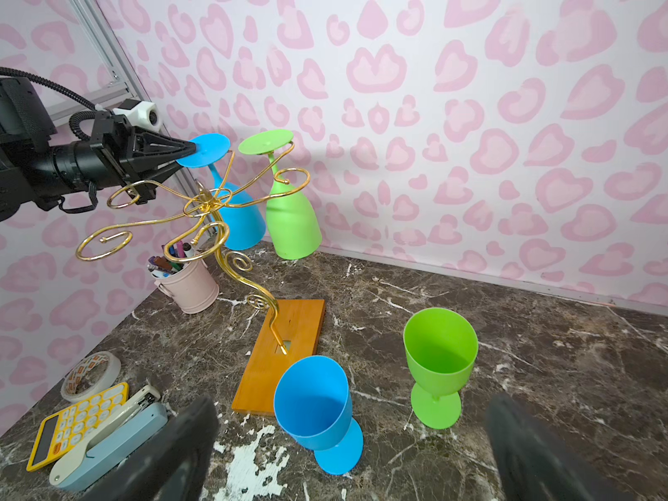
Input: Looking at this photo, what's the depth of the yellow calculator at (77,421)? Measure in centimetres. Digits only.
Output: 52.0
Input: Tell me how far it is between the surface at (433,239) and the yellow calculator at (77,421). Measure in centimetres. Digits only.
Output: 74.1
Input: Give me the range from the camera to the surface at (216,143). Measure in centimetres. Digits only.
Output: 41.3
Input: Tell me if the surface at (350,74) is farther away than the surface at (340,298).
Output: No.
Input: What's the distance between the surface at (68,435) and the surface at (385,238)? Measure in centimetres. Digits only.
Output: 67.8
